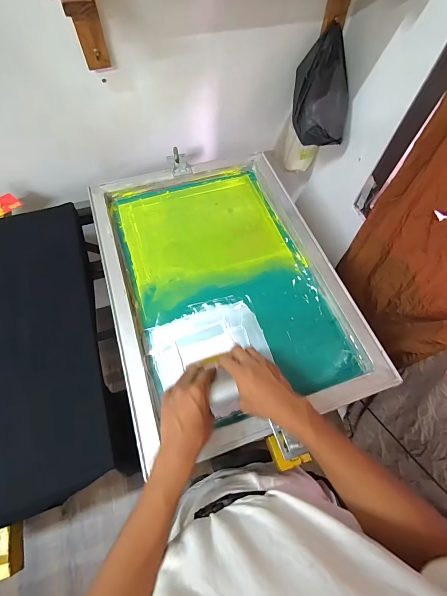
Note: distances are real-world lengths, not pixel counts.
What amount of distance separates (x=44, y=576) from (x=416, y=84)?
5.930 ft

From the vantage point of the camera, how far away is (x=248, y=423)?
50.7 centimetres

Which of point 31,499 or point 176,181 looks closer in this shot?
point 31,499

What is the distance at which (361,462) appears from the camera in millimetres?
370

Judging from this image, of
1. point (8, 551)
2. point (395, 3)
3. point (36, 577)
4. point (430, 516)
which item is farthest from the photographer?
point (36, 577)

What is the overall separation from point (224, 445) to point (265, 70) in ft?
2.94

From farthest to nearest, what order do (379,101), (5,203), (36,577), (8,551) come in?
1. (36,577)
2. (5,203)
3. (379,101)
4. (8,551)

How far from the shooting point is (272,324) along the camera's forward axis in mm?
621

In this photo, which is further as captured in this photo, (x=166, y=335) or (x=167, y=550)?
(x=166, y=335)

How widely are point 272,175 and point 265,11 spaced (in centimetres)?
34.8

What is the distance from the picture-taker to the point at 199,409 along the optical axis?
42.4 centimetres

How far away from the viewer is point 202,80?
2.557 feet

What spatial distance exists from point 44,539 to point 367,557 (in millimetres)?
1319

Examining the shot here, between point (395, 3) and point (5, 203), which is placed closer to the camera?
point (395, 3)

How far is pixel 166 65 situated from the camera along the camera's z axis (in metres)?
0.71

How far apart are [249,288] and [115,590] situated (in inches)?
19.66

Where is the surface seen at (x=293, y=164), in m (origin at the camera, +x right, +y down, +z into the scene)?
(0.230, -0.436, 1.001)

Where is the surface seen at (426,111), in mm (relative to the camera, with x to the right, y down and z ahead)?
(407, -374, 614)

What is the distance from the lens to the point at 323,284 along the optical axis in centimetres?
65.5

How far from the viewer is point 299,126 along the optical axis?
0.82 m

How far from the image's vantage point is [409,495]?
0.34m

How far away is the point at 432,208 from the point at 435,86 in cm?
22.6

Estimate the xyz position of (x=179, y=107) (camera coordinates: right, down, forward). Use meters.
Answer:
(-0.115, -0.503, 0.808)
